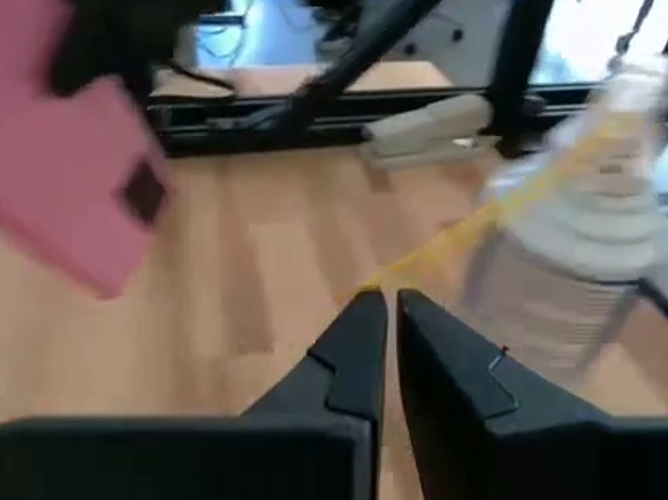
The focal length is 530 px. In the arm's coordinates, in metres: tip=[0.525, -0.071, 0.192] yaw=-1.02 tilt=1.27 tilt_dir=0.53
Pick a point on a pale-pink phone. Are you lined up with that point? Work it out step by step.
Pale-pink phone: at (20, 109)
Where the gripper would land if lowered straight down: below the image
Gap right in the image ≈ -0.114 m
Gap up in the image ≈ 0.080 m
Image right, in the arm's axes = (cos(yaw), sin(yaw)) = (cos(-1.02), sin(-1.02)) = (0.523, -0.852)
Image up, in the arm's axes = (-sin(yaw), cos(yaw)) = (0.852, 0.523)
Move = gap right × image right + gap up × image up = -0.114 × (0.523, -0.852) + 0.080 × (0.852, 0.523) = (0.009, 0.139) m
Target = tip + move = (0.525, -0.071) + (0.009, 0.139) = (0.534, 0.068) m
Distance to move = √(0.009² + 0.139²) = 0.139 m
Lined up (within 0.02 m)? 0.139 ≥ 0.02, so no
